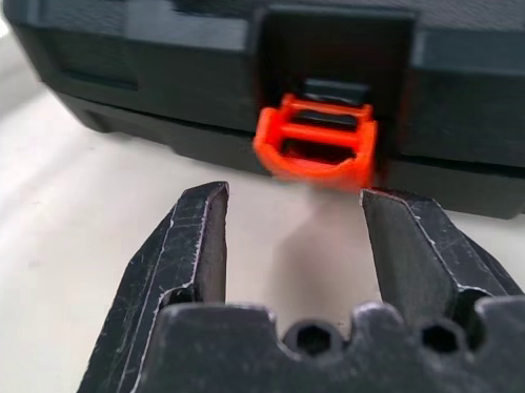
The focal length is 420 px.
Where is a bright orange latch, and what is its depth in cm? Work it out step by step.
Position in the image: (308, 140)
Endpoints: (256, 133), (373, 149)
Size in pixels = √((373 - 256)² + (149 - 133)²) = 118 px
Real size ≈ 2.7 cm
Depth = focal length · real size / size in pixels = 420 · 2.7 / 118 = 9.6 cm
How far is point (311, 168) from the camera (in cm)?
9.7
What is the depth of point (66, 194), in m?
0.15
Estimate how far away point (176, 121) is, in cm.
12.3
